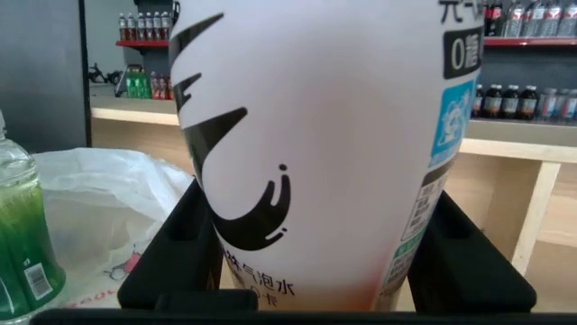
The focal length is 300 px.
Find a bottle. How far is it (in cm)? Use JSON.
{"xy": [325, 154], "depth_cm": 5.5}
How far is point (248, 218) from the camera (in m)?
0.07
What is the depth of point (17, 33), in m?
0.50
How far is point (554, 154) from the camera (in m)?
0.31
